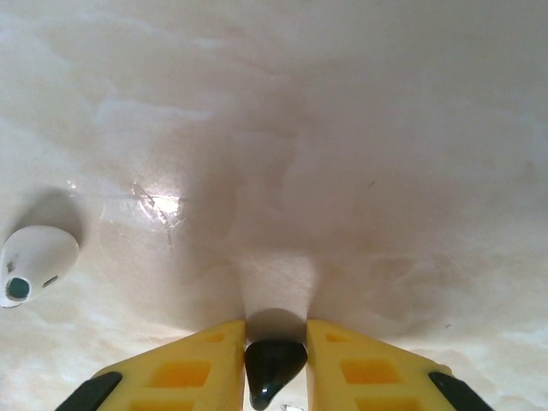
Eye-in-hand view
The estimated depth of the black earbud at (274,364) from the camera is 3.5 inches.
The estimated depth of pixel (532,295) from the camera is 3.2 inches.
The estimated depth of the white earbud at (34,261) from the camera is 2.6 inches.
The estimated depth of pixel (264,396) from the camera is 3.6 inches.
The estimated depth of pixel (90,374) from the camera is 4.2 inches.
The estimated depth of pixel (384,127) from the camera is 2.4 inches.
